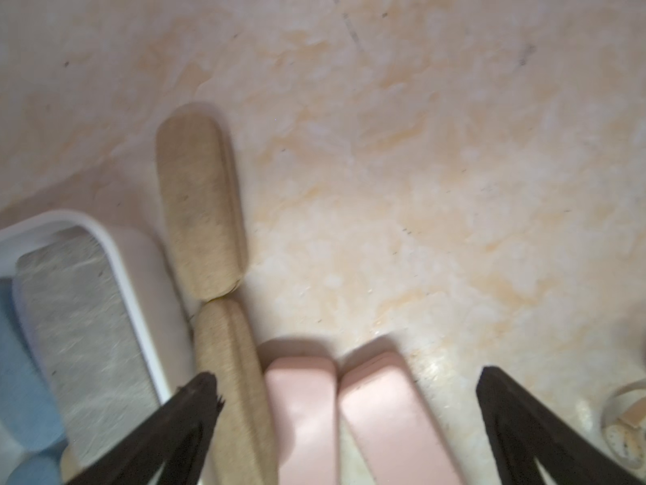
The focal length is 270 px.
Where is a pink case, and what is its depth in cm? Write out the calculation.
Position in the image: (382, 406)
Endpoints: (360, 449), (430, 415)
Apparent span = sqrt((430 - 360)**2 + (449 - 415)**2) = 78 px
Physical span ~ 6.8 cm
Distance from the camera = focal length * physical span / apparent span = 270 * 6.8 / 78 = 23.5 cm
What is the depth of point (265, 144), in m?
0.279
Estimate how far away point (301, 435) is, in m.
0.244
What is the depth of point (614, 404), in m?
0.252
